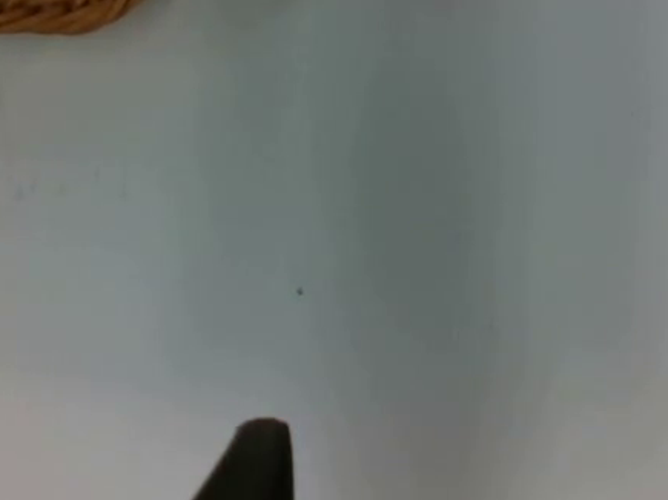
> Find the distance between pixel (x=653, y=278) and the camera. Use millimetres. Return JSON.
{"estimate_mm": 357}
> How far off is pixel (x=194, y=221) from pixel (x=590, y=57), in millimetres? Return JSON.
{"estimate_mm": 168}
> What's the depth to pixel (x=504, y=301), in millimetres? Return JSON.
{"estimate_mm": 354}
> So is pixel (x=478, y=332) further from the camera than 800 mm, would you say? Return JSON.
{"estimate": false}
> What's the z-distance of pixel (x=68, y=238) from the camera, in millimetres? Return JSON.
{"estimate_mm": 351}
> So is pixel (x=396, y=367) further from the camera than 200 mm, would you say? Return JSON.
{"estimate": true}
> What's the depth to pixel (x=194, y=221), in millimetres? Return JSON.
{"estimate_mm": 354}
> Guess how far pixel (x=590, y=57) is from the lens. Use millimetres. Return JSON.
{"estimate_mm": 370}
